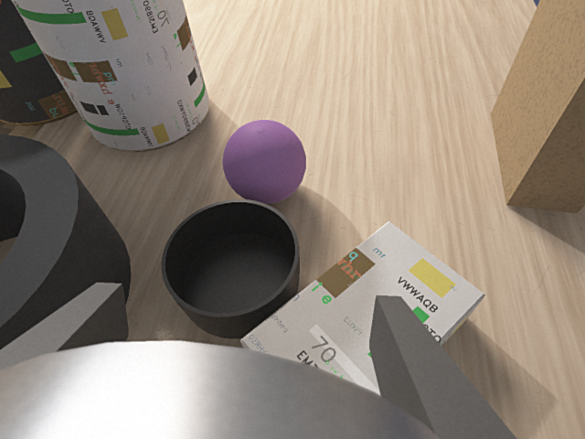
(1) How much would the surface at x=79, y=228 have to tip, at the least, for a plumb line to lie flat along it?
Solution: 0 deg.
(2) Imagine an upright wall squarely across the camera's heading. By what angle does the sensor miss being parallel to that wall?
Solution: 52 deg.
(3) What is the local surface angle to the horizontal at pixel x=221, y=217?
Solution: 88 deg.
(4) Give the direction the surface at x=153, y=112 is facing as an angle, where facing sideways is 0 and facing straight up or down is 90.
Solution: 0 deg.
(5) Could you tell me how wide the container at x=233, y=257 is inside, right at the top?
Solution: 2.0 inches.
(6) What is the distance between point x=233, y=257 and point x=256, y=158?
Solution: 1.8 inches.
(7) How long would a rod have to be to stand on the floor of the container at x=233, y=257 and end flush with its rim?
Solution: 0.9 inches.
